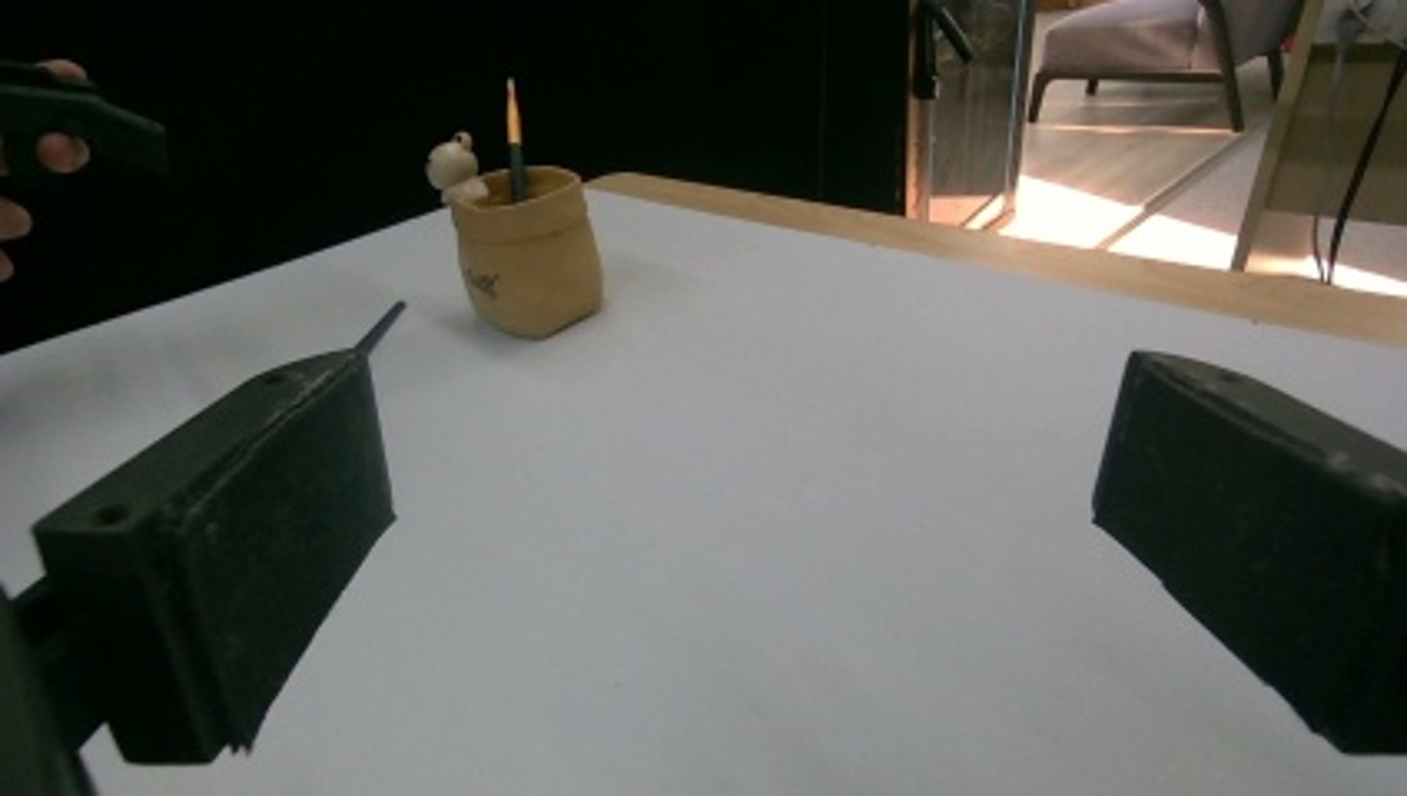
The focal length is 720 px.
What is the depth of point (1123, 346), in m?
0.314
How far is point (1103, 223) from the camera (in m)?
2.122
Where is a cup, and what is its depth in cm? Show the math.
Pixel: (529, 260)
Endpoints: (464, 268), (593, 237)
Span in the image = √((593 - 464)² + (268 - 237)²) = 133 px
True span ≈ 7.2 cm
Distance from the camera = focal length · true span / span in the image = 720 · 7.2 / 133 = 39.0 cm
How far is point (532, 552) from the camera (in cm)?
25.5
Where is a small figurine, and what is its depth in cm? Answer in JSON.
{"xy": [452, 167], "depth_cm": 37.9}
